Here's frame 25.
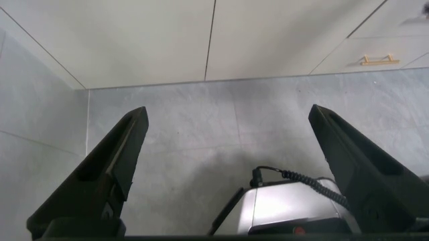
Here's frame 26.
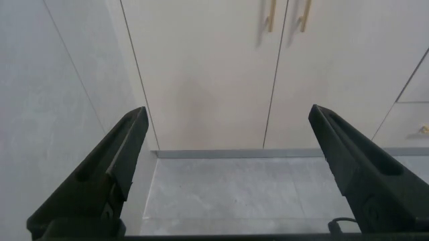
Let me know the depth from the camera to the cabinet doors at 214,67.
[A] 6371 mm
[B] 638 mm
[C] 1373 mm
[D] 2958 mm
B
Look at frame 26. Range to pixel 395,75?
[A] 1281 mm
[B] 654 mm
B
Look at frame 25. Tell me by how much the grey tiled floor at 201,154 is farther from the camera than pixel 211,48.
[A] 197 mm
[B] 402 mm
A
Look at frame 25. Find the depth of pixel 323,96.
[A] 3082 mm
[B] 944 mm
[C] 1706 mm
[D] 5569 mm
B
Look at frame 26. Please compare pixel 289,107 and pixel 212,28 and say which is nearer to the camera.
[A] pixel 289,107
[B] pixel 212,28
B
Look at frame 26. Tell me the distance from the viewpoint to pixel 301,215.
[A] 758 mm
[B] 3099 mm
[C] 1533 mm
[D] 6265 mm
A
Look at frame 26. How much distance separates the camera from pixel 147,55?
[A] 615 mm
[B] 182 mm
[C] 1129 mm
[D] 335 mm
A
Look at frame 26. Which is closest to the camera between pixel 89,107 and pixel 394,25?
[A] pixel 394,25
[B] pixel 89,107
B
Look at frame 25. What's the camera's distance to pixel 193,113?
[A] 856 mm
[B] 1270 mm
A
